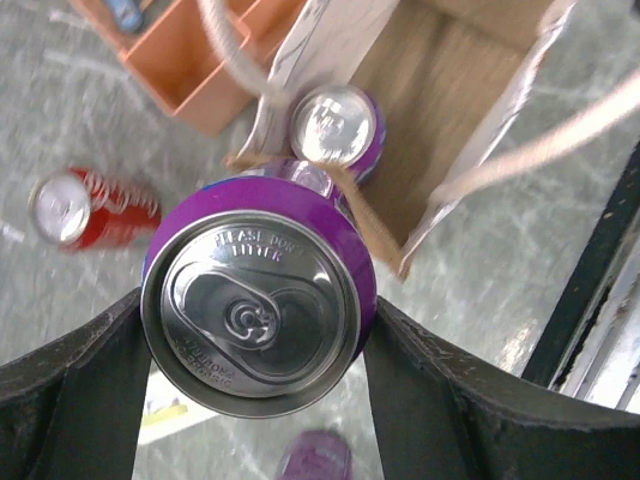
**In the real world, how long is the red can? (in inches)**
~4.5 inches

**Quick one: is the red can under 4 inches wide? Return a boolean.**
True

